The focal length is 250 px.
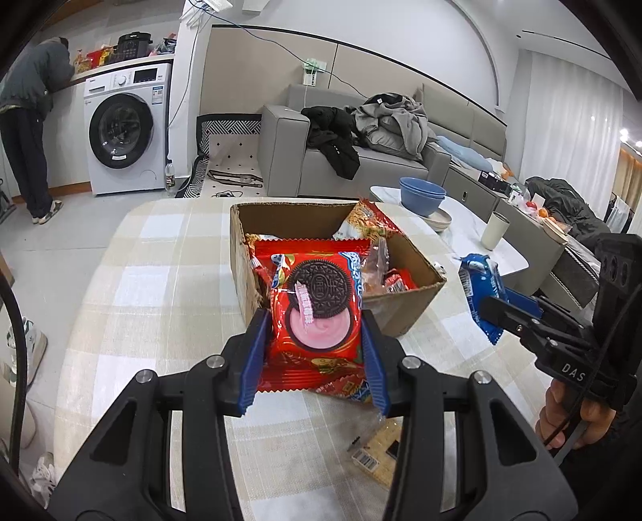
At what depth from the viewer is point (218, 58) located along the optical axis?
195.2 cm

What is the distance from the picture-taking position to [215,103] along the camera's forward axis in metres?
2.269

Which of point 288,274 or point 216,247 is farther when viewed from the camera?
point 216,247

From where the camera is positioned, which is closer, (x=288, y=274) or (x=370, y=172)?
(x=288, y=274)

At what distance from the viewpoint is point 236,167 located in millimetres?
2404

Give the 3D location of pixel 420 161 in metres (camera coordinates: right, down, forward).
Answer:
(1.103, -0.935, 2.271)

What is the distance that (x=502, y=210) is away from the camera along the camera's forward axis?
4.316ft

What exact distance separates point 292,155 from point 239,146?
4.578ft

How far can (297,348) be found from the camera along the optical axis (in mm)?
101

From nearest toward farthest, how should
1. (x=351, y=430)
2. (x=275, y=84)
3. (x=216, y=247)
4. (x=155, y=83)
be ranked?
(x=351, y=430) → (x=216, y=247) → (x=155, y=83) → (x=275, y=84)

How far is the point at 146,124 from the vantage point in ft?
4.616

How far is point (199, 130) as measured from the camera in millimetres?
2318

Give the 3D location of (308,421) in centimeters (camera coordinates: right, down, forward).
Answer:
(-0.6, 20.4, 24.6)

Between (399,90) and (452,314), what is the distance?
127.03 inches

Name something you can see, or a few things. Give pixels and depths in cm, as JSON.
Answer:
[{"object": "orange bag", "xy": [362, 218], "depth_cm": 39.2}]

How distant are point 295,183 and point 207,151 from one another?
5.151ft

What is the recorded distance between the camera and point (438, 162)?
211.2 cm

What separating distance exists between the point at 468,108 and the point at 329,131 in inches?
112.92
